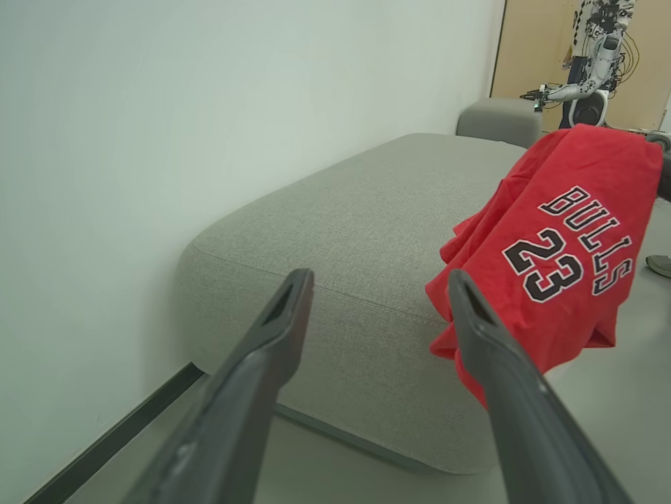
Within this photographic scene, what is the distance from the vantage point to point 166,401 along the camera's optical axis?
635mm

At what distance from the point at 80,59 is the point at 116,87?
4.6 centimetres

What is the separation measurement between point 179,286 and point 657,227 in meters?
1.953

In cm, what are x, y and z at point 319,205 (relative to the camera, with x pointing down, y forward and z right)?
(-7.7, 57.2, -2.4)

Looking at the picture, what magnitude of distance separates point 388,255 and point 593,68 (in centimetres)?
193.7

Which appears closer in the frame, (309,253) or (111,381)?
(309,253)

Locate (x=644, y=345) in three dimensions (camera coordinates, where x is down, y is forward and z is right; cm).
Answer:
(24.0, 73.8, 79.4)

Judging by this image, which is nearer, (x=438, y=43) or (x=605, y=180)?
(x=605, y=180)

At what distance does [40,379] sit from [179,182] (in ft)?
1.064

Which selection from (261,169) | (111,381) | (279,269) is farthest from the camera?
(261,169)

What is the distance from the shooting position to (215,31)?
0.541 m

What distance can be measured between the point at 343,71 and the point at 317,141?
0.194 meters

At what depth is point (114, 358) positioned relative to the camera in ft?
1.777

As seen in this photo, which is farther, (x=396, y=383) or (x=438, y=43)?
(x=438, y=43)

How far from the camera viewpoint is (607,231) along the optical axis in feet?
0.590

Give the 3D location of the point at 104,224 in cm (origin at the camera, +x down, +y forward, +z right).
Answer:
(-3.7, 48.1, -30.7)

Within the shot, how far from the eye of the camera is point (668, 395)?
0.603m

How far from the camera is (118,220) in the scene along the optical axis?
0.496m

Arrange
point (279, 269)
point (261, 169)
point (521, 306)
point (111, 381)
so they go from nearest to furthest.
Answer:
point (521, 306) < point (279, 269) < point (111, 381) < point (261, 169)

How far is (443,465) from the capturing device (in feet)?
1.353

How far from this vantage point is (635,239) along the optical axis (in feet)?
0.584

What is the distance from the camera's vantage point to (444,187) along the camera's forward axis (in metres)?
0.639

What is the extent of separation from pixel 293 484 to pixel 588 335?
50.5 cm
